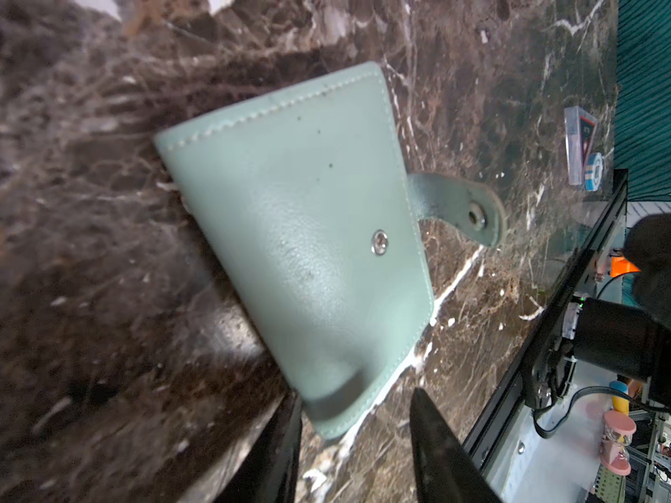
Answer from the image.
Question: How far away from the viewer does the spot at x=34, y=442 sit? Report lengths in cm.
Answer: about 7.2 centimeters

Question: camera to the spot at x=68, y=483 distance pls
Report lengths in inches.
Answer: about 3.0 inches

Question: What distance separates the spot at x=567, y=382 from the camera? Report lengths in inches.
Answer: about 12.1 inches

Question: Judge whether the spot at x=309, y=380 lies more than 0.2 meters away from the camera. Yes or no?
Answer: no

